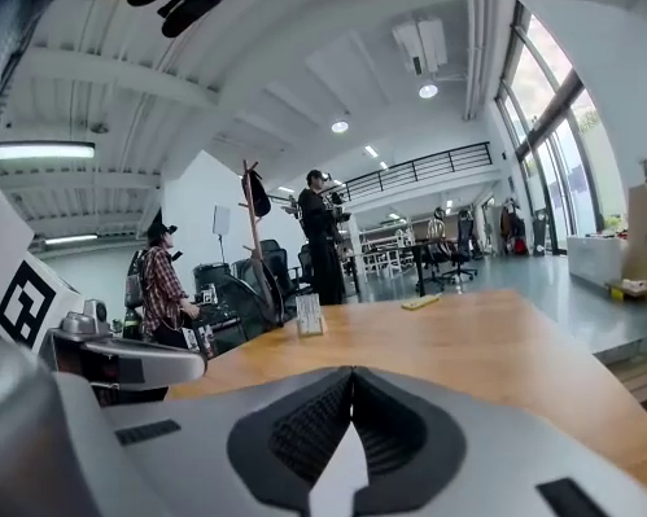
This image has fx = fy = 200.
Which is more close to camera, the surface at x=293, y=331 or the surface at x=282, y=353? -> surface at x=282, y=353
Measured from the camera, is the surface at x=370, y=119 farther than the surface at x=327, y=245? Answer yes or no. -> Yes
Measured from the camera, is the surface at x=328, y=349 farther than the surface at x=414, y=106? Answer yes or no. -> No
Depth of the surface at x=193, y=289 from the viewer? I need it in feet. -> 8.9
